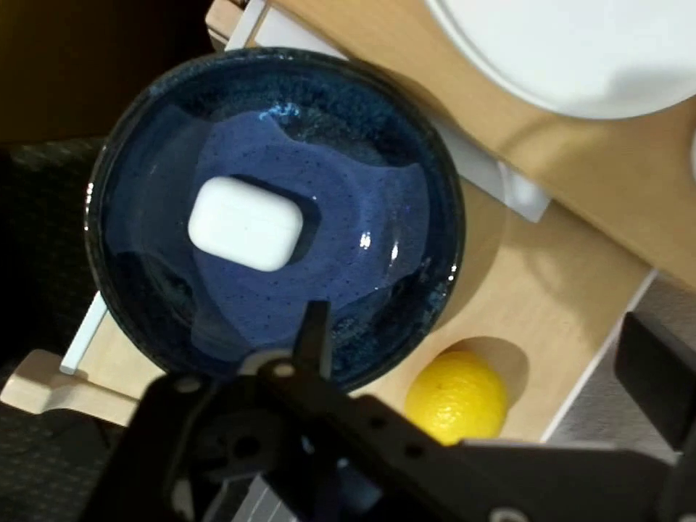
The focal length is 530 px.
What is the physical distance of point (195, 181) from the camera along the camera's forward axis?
1.032 feet

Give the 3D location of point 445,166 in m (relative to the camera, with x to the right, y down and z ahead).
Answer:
(0.054, -0.052, 0.292)

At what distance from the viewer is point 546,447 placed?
0.094m

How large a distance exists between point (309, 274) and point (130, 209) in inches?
4.40

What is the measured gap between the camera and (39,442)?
1.049 m

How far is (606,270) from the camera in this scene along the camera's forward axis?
404mm

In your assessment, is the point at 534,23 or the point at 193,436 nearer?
the point at 193,436

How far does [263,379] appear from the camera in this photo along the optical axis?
0.367 ft

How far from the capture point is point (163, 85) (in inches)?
10.25

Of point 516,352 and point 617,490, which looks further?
point 516,352

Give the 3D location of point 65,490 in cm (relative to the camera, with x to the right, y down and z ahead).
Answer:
(-55.1, 45.0, 108.2)

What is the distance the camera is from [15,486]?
1.058 metres

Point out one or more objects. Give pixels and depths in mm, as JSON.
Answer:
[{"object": "yellow lemon", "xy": [457, 399], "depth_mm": 343}]

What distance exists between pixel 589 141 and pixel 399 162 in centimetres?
12.1

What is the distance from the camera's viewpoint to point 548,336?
40.9cm

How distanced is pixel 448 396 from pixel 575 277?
144 mm

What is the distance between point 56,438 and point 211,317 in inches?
35.92

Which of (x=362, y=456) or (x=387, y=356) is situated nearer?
(x=362, y=456)
